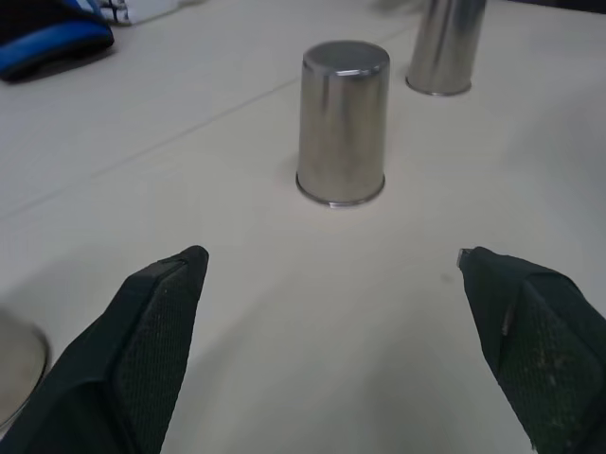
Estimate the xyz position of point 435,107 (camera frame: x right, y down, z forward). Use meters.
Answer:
(0.114, -0.105, 0.322)

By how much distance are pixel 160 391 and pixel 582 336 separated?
0.245 ft

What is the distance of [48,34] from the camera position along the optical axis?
39.9 cm

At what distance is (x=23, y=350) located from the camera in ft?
0.513

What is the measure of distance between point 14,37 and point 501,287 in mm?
510

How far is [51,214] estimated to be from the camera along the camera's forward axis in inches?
9.51

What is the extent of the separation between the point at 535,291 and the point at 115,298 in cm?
7.9

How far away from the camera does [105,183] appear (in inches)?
10.36

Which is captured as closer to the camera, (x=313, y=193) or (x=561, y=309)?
(x=561, y=309)

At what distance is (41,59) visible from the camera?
1.320 feet

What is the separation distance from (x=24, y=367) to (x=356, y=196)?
0.190 meters

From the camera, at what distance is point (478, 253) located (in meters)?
0.092

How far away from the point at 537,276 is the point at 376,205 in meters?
0.164

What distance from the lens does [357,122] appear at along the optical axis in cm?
20.8

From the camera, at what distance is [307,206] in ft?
0.785

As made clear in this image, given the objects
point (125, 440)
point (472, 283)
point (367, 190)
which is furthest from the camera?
point (367, 190)

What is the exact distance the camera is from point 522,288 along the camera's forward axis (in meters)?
0.072

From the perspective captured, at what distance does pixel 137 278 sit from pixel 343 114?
0.159m

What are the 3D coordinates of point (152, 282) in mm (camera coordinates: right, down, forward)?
(-30, 11, 74)

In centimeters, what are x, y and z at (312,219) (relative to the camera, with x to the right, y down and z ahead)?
(0.6, -0.5, 23.0)

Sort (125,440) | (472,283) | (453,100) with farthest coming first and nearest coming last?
1. (453,100)
2. (472,283)
3. (125,440)

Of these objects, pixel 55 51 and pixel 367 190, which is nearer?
pixel 367 190
